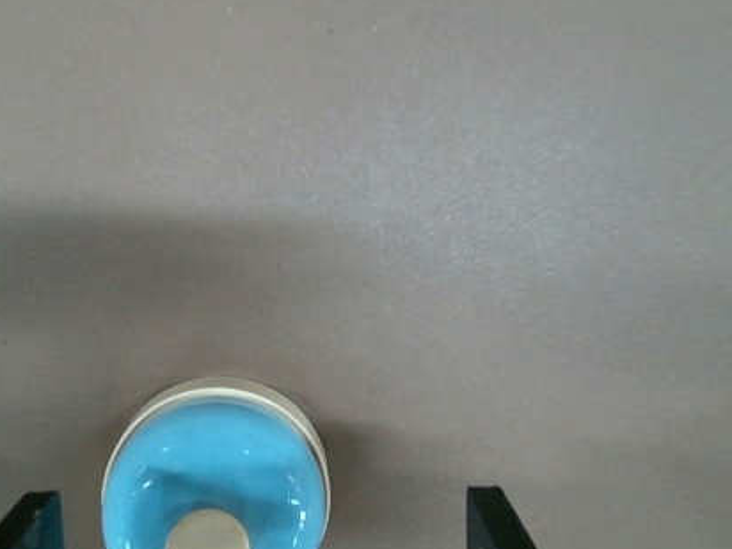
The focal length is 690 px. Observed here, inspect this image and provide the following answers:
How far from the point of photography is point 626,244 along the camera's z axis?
8.26 inches

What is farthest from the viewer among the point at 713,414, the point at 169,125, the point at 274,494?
the point at 713,414

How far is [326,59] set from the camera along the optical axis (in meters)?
0.20

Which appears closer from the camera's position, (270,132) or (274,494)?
(274,494)

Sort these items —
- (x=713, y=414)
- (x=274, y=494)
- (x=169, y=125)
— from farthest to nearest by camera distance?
(x=713, y=414)
(x=169, y=125)
(x=274, y=494)

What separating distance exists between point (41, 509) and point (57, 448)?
6.1 cm

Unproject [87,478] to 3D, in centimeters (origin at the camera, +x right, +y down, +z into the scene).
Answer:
(-8.1, 6.0, 19.6)

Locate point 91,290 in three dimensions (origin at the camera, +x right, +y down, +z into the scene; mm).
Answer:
(-79, 5, 192)

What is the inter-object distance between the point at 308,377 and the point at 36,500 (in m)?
0.08

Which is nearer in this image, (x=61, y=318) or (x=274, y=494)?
(x=274, y=494)

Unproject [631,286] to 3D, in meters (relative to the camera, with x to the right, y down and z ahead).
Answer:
(0.078, 0.004, 0.211)

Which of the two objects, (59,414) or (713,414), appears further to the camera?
(713,414)

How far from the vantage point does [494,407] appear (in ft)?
0.68

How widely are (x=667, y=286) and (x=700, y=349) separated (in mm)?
22

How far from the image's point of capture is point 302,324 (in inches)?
7.87

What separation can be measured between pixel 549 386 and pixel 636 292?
38 millimetres

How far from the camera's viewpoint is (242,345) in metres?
0.20

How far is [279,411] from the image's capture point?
0.611ft

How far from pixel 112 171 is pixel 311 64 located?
65 millimetres

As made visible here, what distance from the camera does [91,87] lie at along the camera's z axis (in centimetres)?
18.8

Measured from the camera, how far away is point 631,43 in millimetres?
206

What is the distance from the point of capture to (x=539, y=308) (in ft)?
0.68

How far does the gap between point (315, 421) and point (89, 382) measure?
66mm
